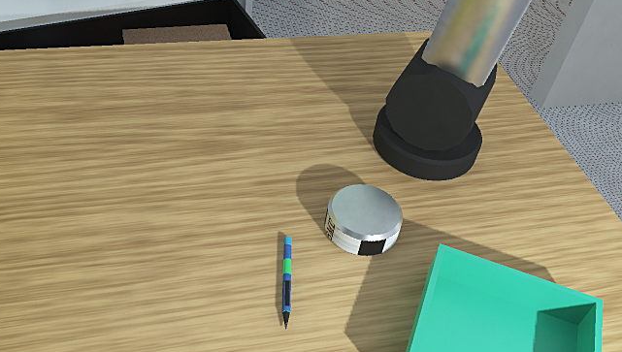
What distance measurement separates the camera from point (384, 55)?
3.238ft

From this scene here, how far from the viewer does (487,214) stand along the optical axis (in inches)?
29.99

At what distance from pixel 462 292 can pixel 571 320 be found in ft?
0.371

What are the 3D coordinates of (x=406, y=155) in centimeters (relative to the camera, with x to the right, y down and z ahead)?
(11.7, -2.5, 77.4)

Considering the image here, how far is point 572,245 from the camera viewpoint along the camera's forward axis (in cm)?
74.2

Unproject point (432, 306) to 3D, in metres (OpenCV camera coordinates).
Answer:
(0.127, 0.137, 0.651)

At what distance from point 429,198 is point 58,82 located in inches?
20.55

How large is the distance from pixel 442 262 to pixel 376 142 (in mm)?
211

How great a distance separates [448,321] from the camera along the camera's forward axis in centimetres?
64.0

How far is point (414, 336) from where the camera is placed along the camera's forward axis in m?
0.572

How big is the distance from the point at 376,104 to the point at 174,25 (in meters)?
0.610

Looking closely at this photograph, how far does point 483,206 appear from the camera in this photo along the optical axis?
772mm

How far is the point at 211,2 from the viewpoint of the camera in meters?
1.322

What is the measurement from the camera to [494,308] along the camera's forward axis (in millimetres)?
659

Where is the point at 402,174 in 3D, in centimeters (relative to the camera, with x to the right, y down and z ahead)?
(11.6, -0.2, 79.6)

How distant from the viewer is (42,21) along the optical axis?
1.135 metres
